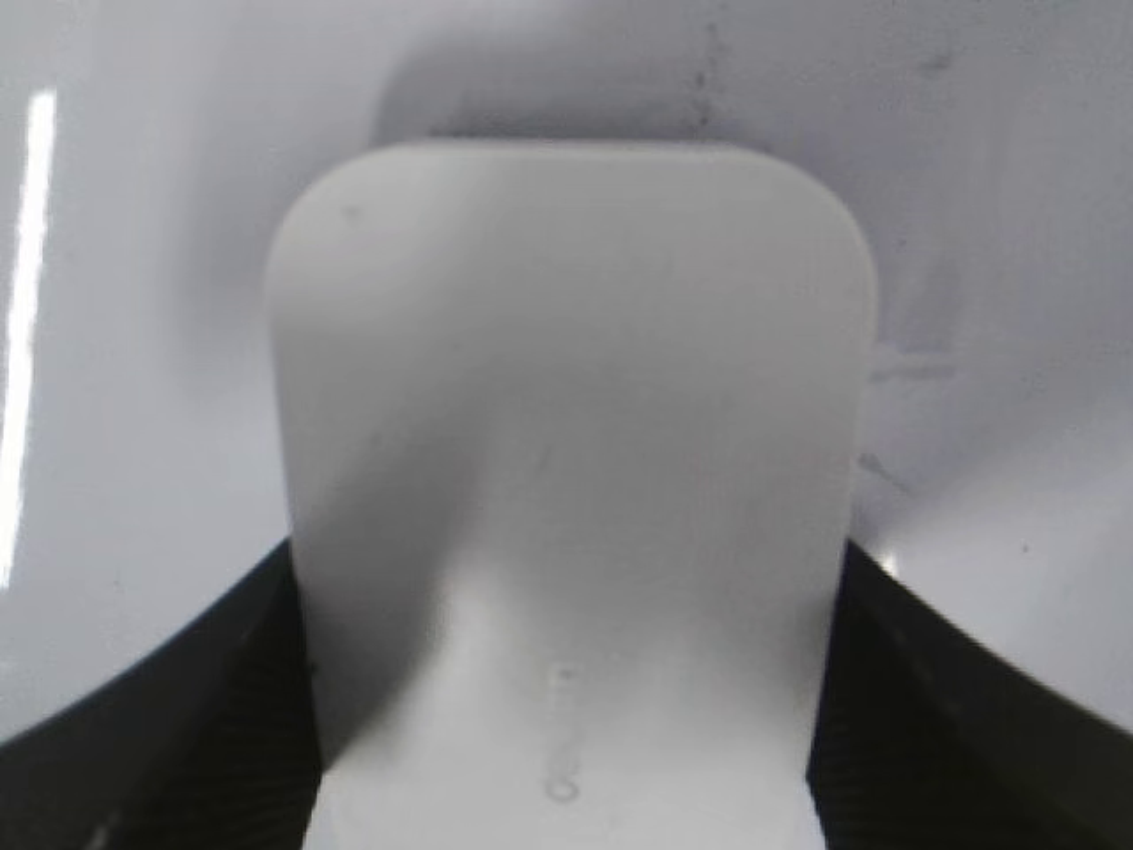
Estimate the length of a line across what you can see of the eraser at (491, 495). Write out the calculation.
True size ≈ 6.1 cm
Edge pixels: (287, 495), (848, 495)
Size in pixels = 848 - 287 = 561 px
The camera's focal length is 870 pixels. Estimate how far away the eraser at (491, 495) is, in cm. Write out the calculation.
Distance = focal length * true size / size in pixels = 870 * 6.1 / 561 = 9.5 cm
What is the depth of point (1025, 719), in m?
0.074
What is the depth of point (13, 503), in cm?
14.4
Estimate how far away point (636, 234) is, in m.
0.086
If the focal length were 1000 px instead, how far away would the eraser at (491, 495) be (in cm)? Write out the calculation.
Distance = focal length * true size / size in pixels = 1000 * 6.1 / 561 = 10.9 cm
